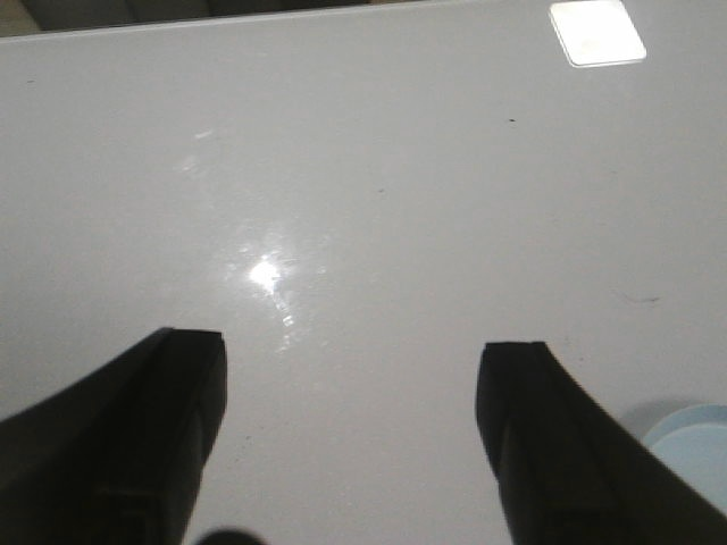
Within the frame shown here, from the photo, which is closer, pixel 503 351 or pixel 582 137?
pixel 503 351

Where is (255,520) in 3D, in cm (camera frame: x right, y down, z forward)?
(-7.9, 19.7, 40.6)

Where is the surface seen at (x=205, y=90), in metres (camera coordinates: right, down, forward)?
(-0.168, -0.165, 0.588)

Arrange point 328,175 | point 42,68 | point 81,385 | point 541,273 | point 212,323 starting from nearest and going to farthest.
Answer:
point 81,385 < point 212,323 < point 541,273 < point 328,175 < point 42,68

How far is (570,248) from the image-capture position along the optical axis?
51.8 cm

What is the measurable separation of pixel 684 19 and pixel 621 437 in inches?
29.05

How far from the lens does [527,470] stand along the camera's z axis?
8.1cm

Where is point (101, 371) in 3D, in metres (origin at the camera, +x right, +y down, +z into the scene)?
(-0.043, 0.020, 0.091)

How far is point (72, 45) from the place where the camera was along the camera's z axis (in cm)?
60.9

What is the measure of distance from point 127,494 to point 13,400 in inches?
17.66

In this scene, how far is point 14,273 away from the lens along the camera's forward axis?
48.7 centimetres

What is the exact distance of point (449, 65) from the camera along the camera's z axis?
0.617 metres

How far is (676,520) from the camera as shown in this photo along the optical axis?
67 mm

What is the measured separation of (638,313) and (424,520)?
255 mm

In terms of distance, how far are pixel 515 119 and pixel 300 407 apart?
0.363 meters

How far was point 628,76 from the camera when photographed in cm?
61.9

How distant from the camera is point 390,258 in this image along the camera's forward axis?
506 millimetres

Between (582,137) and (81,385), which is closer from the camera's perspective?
(81,385)

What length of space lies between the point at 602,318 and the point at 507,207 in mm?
132

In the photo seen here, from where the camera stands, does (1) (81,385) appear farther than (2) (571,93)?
No

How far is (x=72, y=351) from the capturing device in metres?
0.457

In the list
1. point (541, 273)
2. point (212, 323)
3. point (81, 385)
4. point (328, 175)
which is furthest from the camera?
point (328, 175)

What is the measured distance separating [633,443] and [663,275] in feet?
1.598
